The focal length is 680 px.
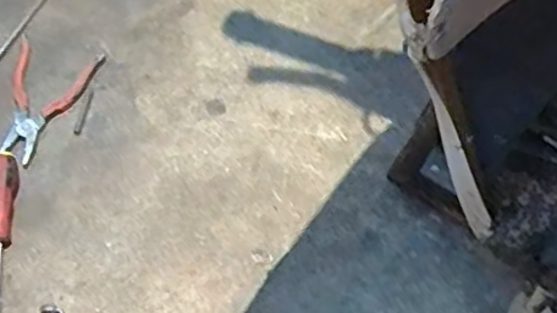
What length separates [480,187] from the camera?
53.9cm

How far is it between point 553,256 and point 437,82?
180 mm

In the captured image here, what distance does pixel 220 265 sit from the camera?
32.42 inches

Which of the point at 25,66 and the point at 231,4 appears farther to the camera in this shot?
the point at 231,4

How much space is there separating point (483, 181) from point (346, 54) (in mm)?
483

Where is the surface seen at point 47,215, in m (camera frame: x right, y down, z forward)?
(-0.285, 0.073, 0.820)

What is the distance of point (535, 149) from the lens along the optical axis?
51.0 cm

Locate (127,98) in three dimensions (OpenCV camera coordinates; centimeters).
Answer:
(-20.5, -7.9, 92.1)

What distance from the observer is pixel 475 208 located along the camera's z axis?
1.795ft

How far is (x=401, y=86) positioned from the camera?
1.003 meters

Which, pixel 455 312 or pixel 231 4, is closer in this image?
pixel 455 312

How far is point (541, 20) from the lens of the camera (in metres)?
0.441

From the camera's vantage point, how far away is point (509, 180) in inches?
20.64

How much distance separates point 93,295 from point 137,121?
0.805 feet

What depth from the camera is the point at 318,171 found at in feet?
2.961

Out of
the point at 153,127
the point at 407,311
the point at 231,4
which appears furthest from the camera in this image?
the point at 231,4

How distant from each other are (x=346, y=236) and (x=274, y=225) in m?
0.091

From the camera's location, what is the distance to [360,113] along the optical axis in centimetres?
95.8

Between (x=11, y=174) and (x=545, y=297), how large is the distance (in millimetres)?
607

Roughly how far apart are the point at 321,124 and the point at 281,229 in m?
0.165

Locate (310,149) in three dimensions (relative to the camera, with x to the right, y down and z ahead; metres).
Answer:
(0.043, -0.009, 0.916)

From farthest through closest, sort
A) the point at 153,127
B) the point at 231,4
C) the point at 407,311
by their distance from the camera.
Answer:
the point at 231,4 > the point at 153,127 > the point at 407,311

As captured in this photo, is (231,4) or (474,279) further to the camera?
(231,4)
